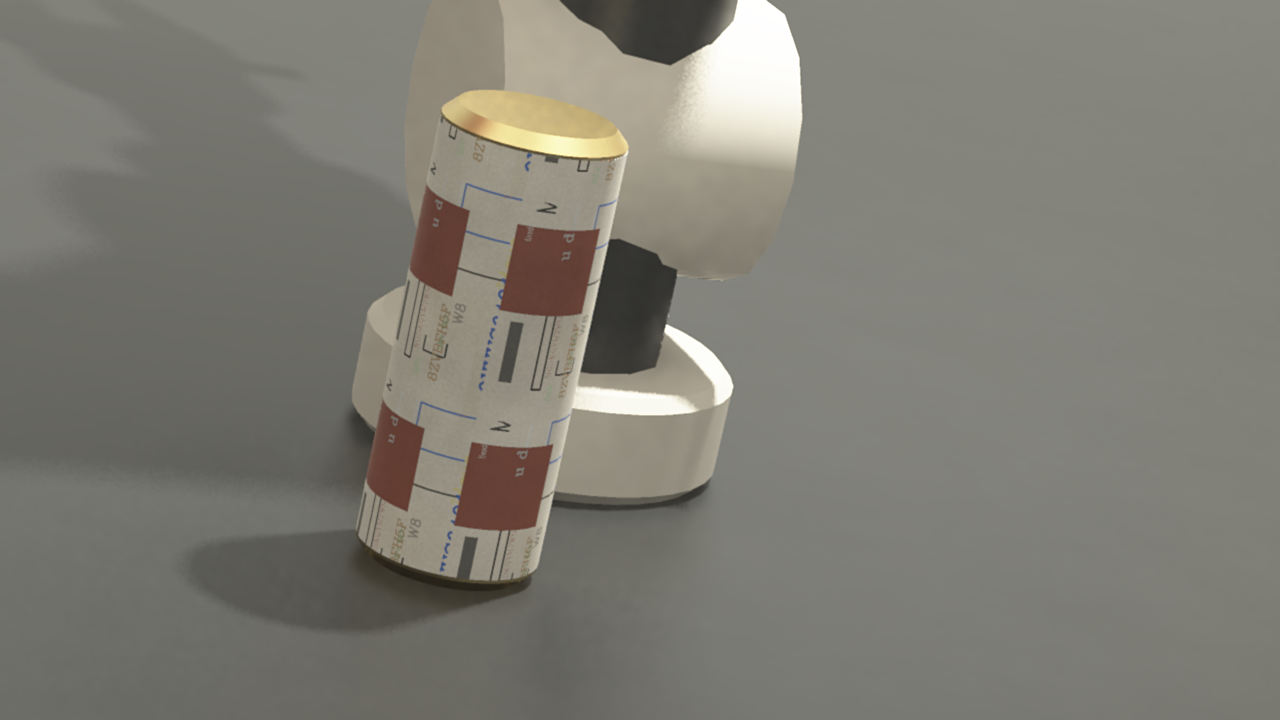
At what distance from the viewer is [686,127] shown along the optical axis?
4.082 feet

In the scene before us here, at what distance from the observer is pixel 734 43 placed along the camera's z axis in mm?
1258

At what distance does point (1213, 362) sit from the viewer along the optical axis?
1584 mm

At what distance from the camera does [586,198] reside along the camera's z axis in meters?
1.13

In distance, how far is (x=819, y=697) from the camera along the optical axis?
1143mm

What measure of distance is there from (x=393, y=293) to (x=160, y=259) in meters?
0.14

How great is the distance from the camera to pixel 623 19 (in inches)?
48.73

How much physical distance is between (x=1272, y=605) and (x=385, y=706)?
35.9cm

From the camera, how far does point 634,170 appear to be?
4.071ft

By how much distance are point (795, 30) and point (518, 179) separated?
0.92m

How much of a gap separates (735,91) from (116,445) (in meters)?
0.21

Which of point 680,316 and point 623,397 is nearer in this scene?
point 623,397

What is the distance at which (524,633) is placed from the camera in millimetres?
1142

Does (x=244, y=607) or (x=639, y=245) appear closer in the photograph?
(x=244, y=607)

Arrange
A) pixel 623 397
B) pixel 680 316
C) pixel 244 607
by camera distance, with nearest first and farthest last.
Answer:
pixel 244 607
pixel 623 397
pixel 680 316

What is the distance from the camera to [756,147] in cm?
125.3

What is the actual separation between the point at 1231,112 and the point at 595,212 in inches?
38.51

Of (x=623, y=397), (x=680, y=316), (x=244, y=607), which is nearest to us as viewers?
(x=244, y=607)

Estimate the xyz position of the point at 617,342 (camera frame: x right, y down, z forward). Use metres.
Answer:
(-0.007, -0.005, 1.272)

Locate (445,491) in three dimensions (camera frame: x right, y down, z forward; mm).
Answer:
(-54, 37, 1151)

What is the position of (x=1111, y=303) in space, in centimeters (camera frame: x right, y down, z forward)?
(18.7, -2.2, 163.9)

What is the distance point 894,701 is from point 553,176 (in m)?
0.17

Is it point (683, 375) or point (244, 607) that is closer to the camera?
point (244, 607)
